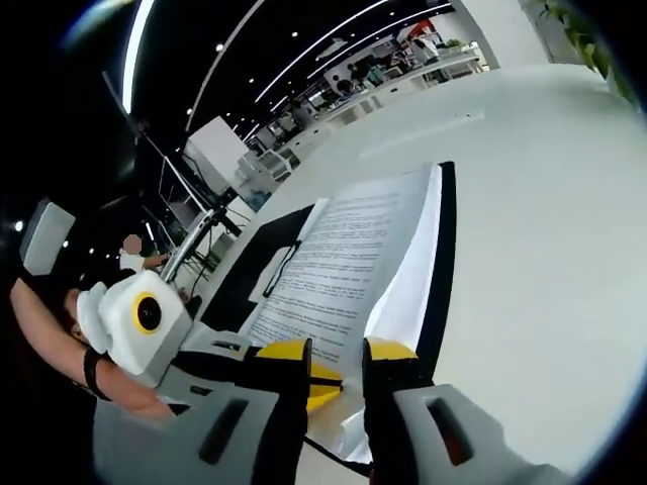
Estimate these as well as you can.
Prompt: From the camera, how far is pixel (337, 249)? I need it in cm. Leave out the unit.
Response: 23.4

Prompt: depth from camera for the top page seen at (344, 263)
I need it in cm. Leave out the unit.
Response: 21.0

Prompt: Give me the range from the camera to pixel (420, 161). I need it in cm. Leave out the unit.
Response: 27.8

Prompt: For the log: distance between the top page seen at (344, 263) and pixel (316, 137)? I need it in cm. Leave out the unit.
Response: 269.8

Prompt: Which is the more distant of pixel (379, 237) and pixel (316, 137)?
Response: pixel (316, 137)

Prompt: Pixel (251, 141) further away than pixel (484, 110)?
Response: yes

